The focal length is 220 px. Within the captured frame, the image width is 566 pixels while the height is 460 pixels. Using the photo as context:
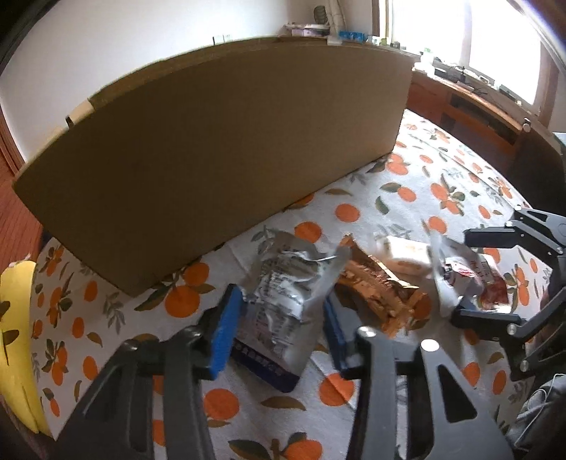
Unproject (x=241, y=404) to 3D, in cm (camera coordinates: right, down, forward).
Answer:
(-2.2, 9.4, 9.2)

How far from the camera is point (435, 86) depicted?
0.764 m

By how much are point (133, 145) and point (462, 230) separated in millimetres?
248

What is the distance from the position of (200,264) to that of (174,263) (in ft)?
0.064

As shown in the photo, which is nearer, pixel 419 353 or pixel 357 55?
pixel 419 353

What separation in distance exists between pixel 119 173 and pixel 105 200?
15 millimetres

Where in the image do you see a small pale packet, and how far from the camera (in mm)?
(403, 257), 124 mm

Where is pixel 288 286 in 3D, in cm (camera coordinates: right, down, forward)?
(0.4, 2.8, 11.6)

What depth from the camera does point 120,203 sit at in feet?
0.271

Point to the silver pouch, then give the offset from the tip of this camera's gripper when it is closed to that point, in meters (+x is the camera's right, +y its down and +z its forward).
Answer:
[283,301], offset (0.001, 0.000, -0.021)

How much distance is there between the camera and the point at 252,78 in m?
0.080

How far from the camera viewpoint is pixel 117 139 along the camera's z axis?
63mm

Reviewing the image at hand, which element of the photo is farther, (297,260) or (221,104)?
(297,260)

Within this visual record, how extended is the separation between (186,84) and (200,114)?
0.016 metres

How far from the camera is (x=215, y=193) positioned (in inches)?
4.67

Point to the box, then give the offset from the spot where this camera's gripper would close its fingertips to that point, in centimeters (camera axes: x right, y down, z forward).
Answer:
[219,170], offset (-3.3, -6.9, -2.1)

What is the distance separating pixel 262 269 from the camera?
129mm

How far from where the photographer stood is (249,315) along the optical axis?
0.109m

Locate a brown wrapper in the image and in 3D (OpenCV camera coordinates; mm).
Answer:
(379,294), at (55, 33, 110)

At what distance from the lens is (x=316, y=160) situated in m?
0.153

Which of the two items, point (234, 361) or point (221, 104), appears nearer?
point (221, 104)
